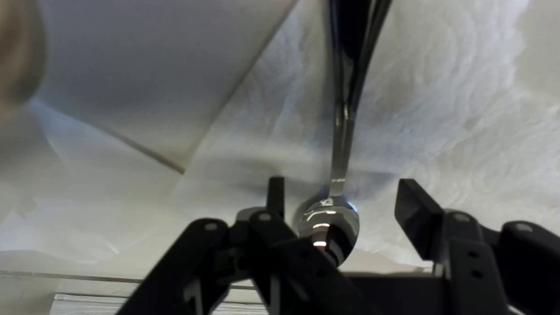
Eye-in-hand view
(1) I'd like to know the distance between pixel x=248, y=44 and the unheld spoon @ x=343, y=142.
Solution: 5.8cm
(2) Is the unheld spoon @ x=343, y=142 more distant from the camera than 5.7cm? Write 1 for yes and 0 for no.
Solution: 1
(3) Need depth of pixel x=470, y=232 from the camera.
Solution: 11.3cm
(4) Of pixel x=532, y=103 and pixel x=248, y=44, which has the smaller depth?
Solution: pixel x=248, y=44
(5) What's the range from the camera to pixel x=253, y=208?
Solution: 17.3cm
(6) the depth at pixel x=23, y=271?
Solution: 22.1cm
(7) Is pixel x=0, y=174 nearer the camera than pixel x=74, y=106, or is it the reverse?
Solution: pixel x=74, y=106
